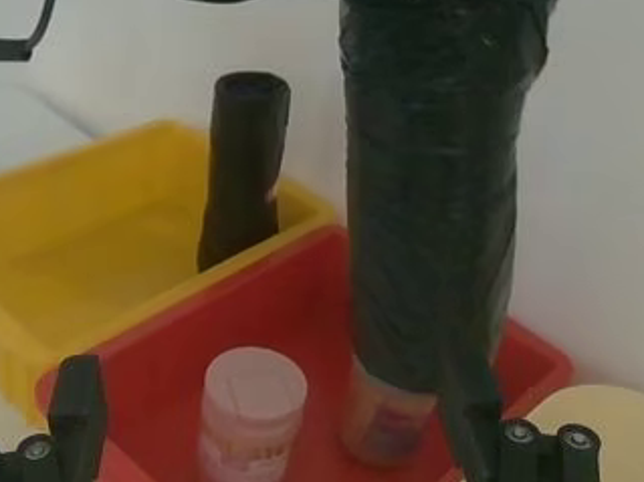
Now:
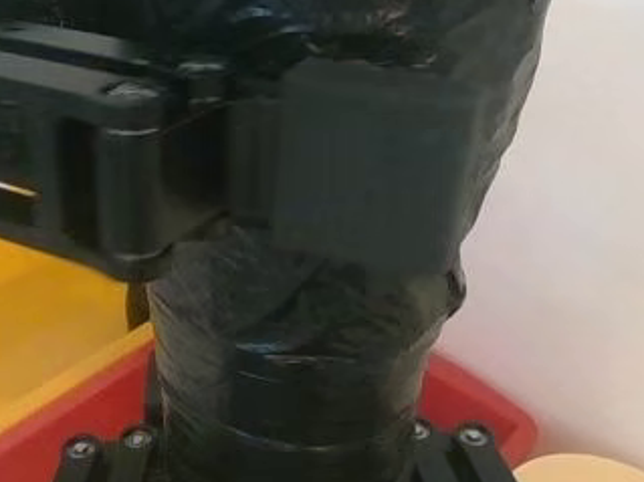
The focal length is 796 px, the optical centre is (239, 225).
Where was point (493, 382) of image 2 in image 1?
[533, 328]
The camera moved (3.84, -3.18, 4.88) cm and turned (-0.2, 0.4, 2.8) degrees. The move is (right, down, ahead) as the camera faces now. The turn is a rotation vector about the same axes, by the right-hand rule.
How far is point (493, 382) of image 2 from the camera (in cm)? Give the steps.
Match in image 1: (533, 328)
Lens distortion: small
Corrected for the turn = (533, 328) rotated by (0.2, -0.4, -2.8) degrees = (531, 311)
Disparity in y = 311 - 382 = -71 px
Pixels from centre = 311 - 225 = 86 px
Depth = (focal length * move down - pixels from centre * move ahead) / disparity = (796 * (-3.18) - 86 * 4.88) / (-71) = (-2531.28 - 419.68) / (-71) = -2950.96 / (-71) = 41.6 cm
